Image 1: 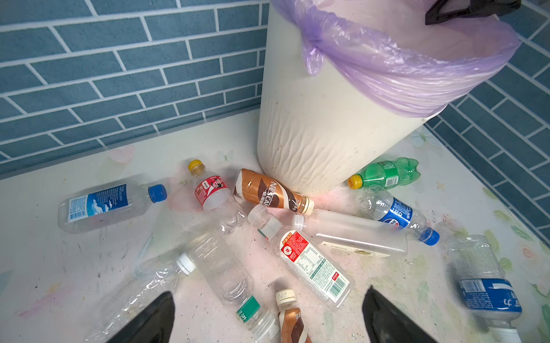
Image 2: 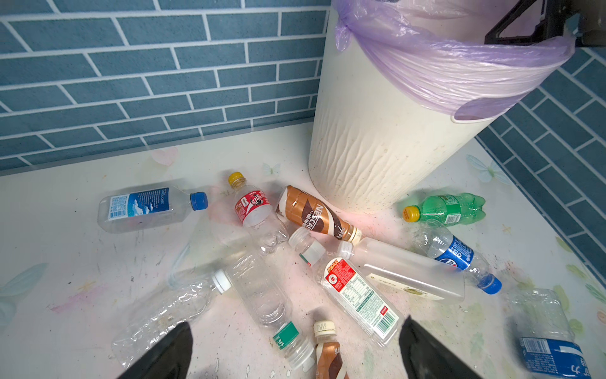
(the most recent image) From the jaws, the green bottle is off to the right as seen in the photo.
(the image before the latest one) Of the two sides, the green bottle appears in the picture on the right.
